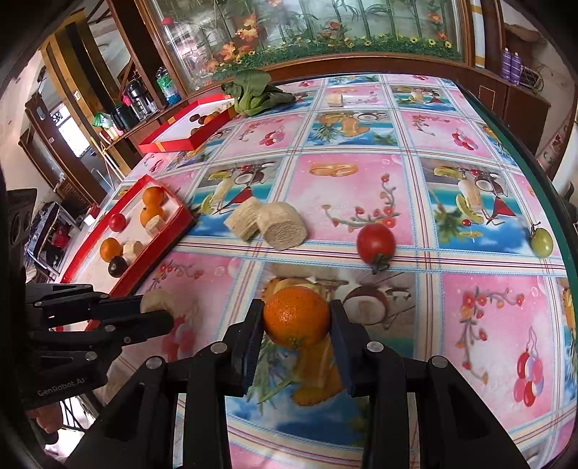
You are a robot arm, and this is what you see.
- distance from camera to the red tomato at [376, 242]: 14.3 centimeters
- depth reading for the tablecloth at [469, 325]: 11.4 centimeters
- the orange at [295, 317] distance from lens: 9.9 centimeters
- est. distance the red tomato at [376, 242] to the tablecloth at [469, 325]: 9.4 centimeters
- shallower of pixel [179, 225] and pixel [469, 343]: pixel [469, 343]
